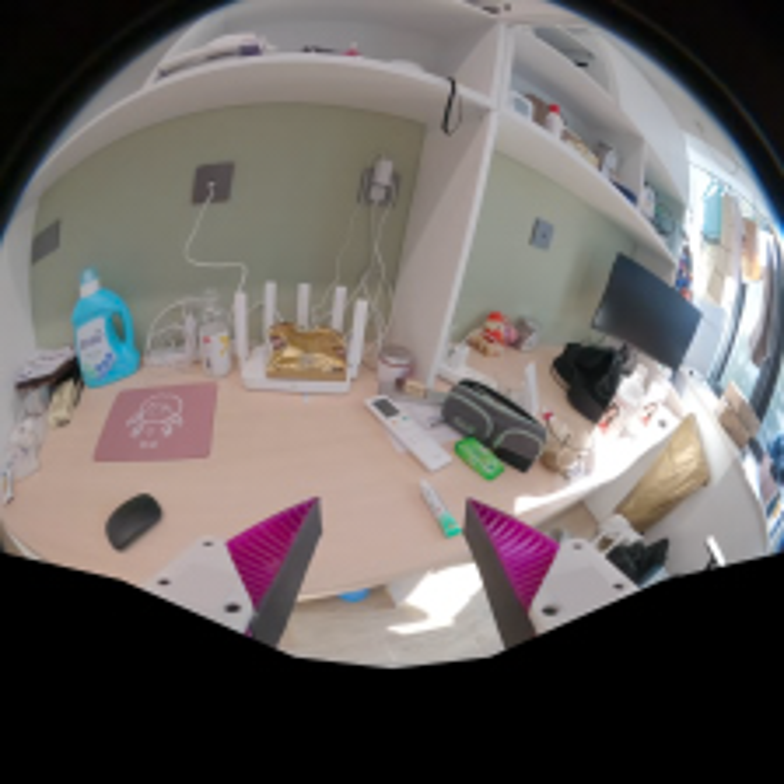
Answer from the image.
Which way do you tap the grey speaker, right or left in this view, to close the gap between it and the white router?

left

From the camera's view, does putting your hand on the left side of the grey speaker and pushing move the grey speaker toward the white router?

no

